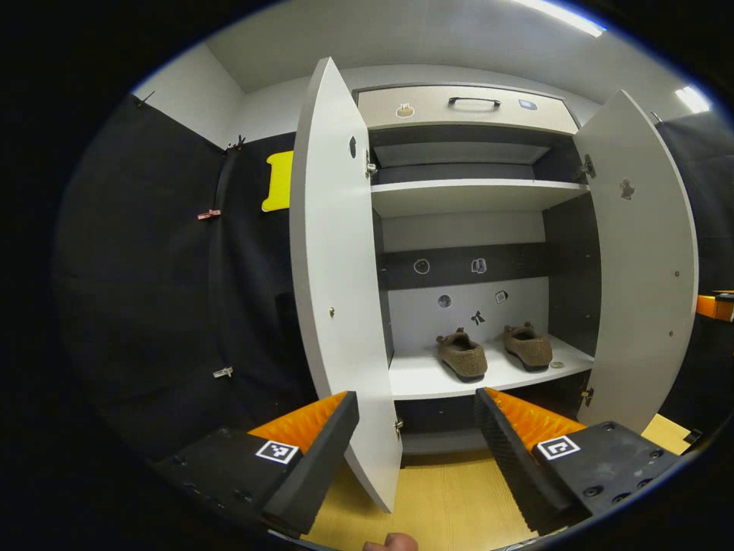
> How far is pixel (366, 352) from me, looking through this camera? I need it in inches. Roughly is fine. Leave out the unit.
12
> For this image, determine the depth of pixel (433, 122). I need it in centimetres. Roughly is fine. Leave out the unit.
40
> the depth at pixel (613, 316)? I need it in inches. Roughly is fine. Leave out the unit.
11
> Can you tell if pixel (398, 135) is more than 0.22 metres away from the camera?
Yes.
